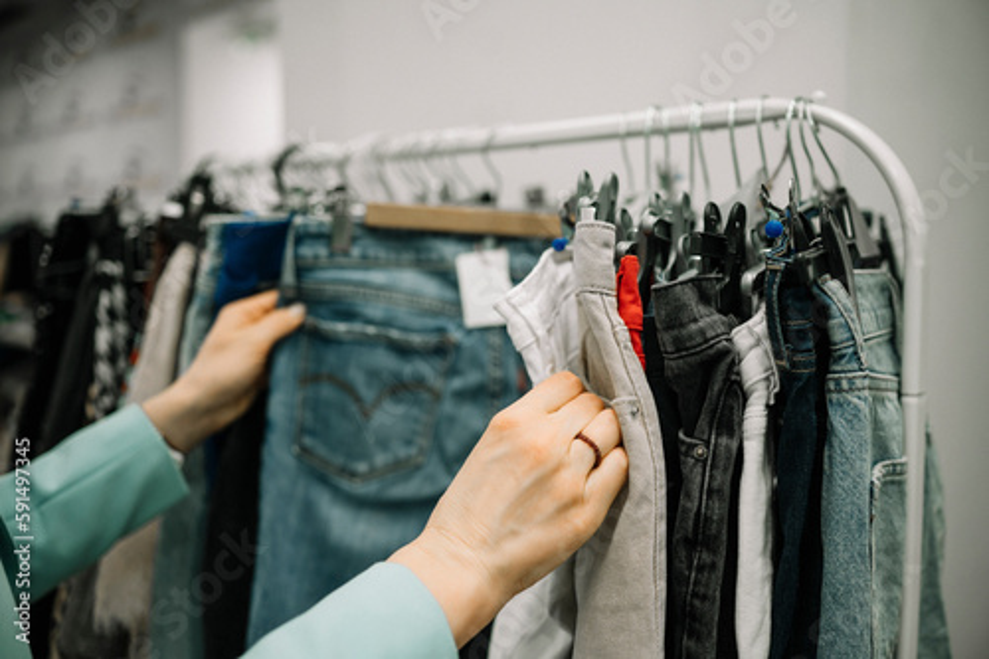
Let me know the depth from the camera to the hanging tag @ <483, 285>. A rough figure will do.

~860 mm.

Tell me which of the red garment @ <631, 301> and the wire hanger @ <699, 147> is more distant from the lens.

The wire hanger.

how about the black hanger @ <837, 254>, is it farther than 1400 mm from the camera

No.

